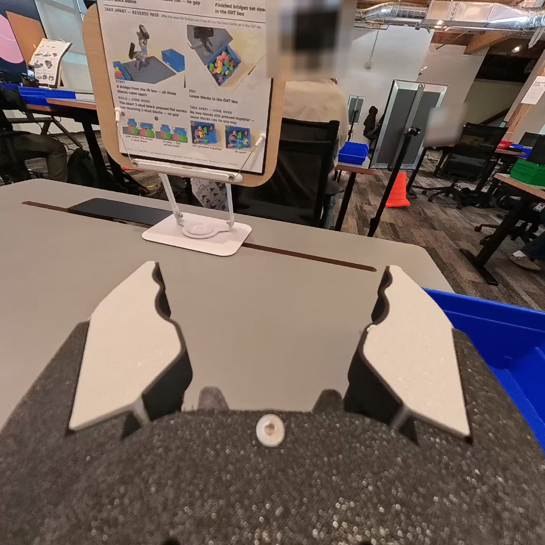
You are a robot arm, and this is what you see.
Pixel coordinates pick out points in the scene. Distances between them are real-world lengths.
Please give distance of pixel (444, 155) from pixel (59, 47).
roughly 5.21 metres
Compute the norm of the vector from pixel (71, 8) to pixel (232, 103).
roughly 7.64 metres
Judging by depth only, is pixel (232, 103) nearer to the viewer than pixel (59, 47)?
yes
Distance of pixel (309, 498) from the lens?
roughly 0.04 metres
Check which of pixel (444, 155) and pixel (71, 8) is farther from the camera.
pixel (71, 8)
